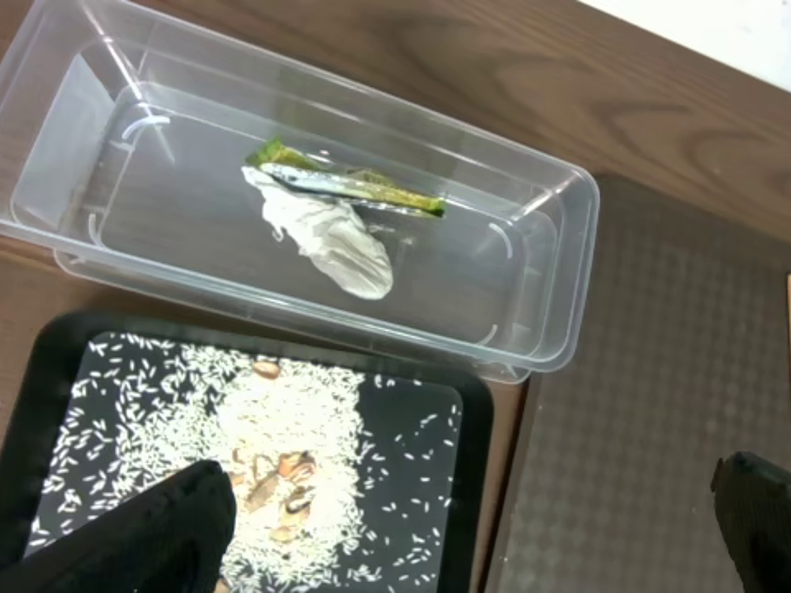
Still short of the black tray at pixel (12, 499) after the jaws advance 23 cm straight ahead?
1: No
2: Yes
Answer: 1: No
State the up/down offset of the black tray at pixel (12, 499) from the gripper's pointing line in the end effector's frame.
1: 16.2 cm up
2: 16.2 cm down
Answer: 2: 16.2 cm down
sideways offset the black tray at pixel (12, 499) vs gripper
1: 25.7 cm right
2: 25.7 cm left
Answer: 2: 25.7 cm left
